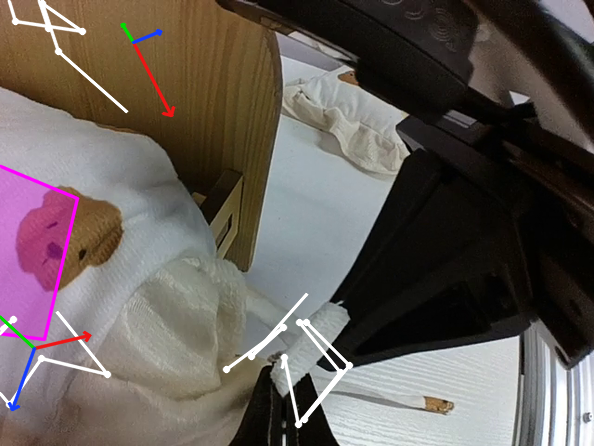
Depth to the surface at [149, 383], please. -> Roughly 3.0 inches.
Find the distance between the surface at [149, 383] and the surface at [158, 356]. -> About 0.3 inches.
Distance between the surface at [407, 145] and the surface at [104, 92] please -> approx 6.0 inches
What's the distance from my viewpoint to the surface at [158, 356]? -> That's 3.1 inches.
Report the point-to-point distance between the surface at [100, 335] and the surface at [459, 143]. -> ~4.6 inches
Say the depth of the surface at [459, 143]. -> It's roughly 3.3 inches from the lens.
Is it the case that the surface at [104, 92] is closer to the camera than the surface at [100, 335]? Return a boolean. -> False
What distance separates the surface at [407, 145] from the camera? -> Roughly 4.5 inches.
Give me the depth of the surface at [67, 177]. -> The camera is 3.3 inches from the surface at [67, 177].
